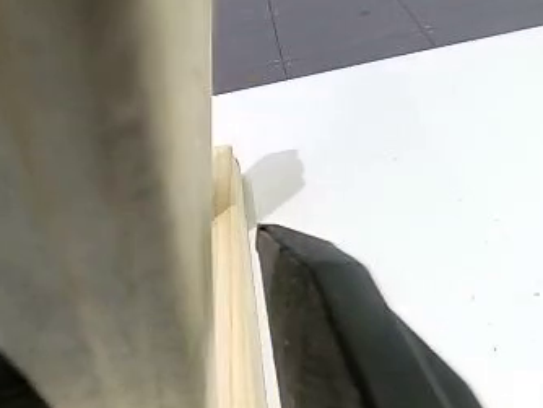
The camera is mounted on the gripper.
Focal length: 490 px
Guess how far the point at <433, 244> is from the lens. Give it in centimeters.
about 25.6 centimeters

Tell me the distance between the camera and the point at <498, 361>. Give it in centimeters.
about 20.9 centimeters

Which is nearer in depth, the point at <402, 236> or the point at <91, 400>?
the point at <91, 400>

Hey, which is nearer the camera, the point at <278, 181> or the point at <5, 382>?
the point at <5, 382>

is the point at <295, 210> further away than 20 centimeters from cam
yes

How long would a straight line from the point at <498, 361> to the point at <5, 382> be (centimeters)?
about 19.5 centimeters

